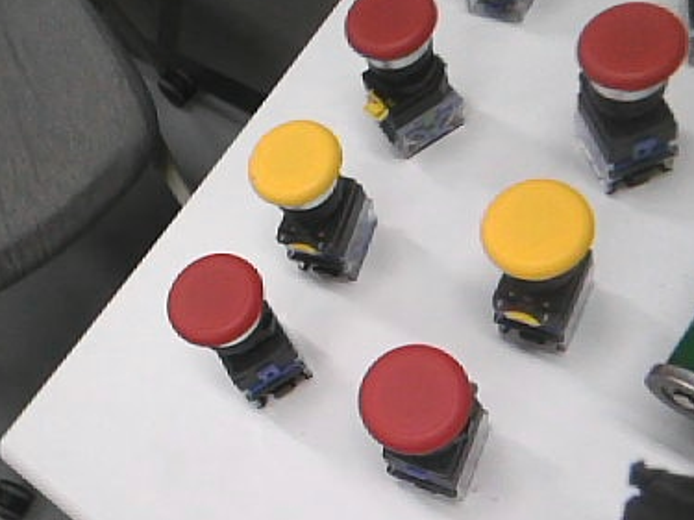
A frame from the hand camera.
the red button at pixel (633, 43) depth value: 0.331 m
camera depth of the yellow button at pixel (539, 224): 0.315 m
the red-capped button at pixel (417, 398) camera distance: 0.303 m
